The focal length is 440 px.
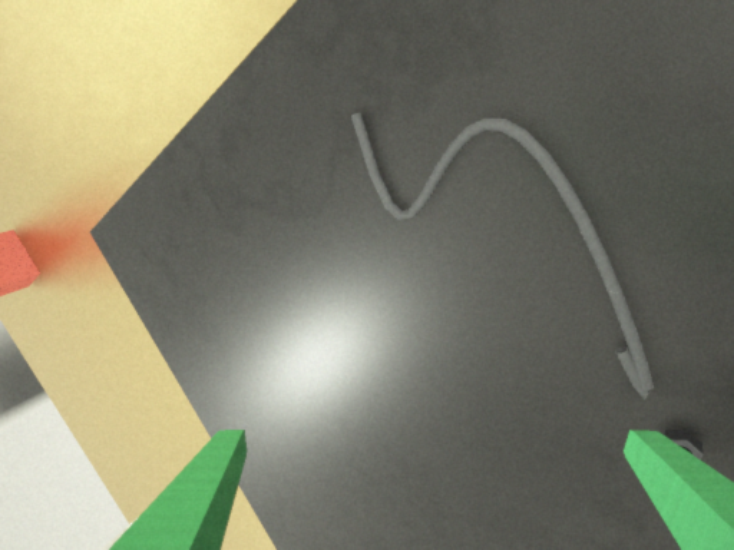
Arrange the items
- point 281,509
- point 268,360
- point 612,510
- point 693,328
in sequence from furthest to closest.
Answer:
point 281,509 > point 268,360 > point 612,510 > point 693,328

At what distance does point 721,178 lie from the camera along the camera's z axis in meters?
0.18

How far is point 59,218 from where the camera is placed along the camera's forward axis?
2.36 meters

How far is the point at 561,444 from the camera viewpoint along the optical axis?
0.26 m

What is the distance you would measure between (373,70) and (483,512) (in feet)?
1.00

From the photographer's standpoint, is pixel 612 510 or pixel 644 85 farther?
pixel 612 510

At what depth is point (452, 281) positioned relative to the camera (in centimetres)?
26.0

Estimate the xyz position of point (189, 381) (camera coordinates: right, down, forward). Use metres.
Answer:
(-0.196, 0.118, 0.484)

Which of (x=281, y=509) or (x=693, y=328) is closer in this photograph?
(x=693, y=328)

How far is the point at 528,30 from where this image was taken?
0.19 meters

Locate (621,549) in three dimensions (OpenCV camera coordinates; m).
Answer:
(0.156, 0.168, 0.267)

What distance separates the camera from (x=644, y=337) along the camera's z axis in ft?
0.70

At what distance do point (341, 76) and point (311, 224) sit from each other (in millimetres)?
98

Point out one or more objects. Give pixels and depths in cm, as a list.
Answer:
- nut (685,441): 21.4 cm

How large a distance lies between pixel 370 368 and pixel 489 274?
0.409 feet

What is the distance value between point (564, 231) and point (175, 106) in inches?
64.87

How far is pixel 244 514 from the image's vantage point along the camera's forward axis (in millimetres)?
2513

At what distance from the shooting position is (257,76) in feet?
0.92
